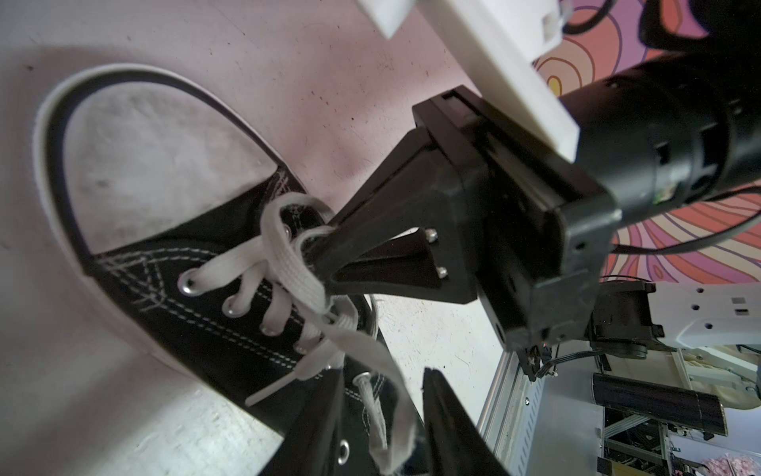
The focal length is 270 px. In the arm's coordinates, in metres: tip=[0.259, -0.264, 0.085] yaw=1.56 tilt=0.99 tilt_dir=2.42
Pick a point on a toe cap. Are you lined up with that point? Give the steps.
Toe cap: at (156, 144)
Going straight down, the gripper lands at: (288, 355)
Gap right in the picture ≈ -0.071 m
Gap up in the picture ≈ 0.074 m
Picture right, in the arm's axes = (cos(yaw), sin(yaw)) = (cos(1.56), sin(1.56)) = (0.011, 1.000)
Picture up, in the arm's axes = (-sin(yaw), cos(yaw)) = (-1.000, 0.011)
Move = gap right * picture right + gap up * picture up = -0.071 * (0.011, 1.000) + 0.074 * (-1.000, 0.011) = (-0.075, -0.070) m
Target = tip + move = (0.259, -0.264) + (-0.075, -0.070) = (0.184, -0.334) m
Length of the move = sqrt((-0.075)^2 + (-0.070)^2) = 0.103 m
Lined up (within 0.02 m)? 0.103 >= 0.02, so no
